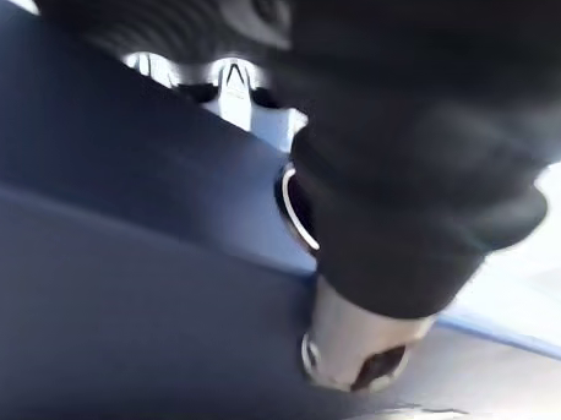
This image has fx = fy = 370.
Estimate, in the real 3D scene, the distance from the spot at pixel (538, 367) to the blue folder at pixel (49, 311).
22 centimetres.
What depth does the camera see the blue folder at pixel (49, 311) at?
7 centimetres.
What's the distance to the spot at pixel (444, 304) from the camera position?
8 centimetres.
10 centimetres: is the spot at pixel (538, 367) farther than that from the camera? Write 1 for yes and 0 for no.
1
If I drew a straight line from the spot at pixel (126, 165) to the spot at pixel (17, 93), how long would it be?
2 centimetres.
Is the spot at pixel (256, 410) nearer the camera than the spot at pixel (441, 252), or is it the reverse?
The spot at pixel (441, 252).
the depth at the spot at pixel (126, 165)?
7 centimetres.
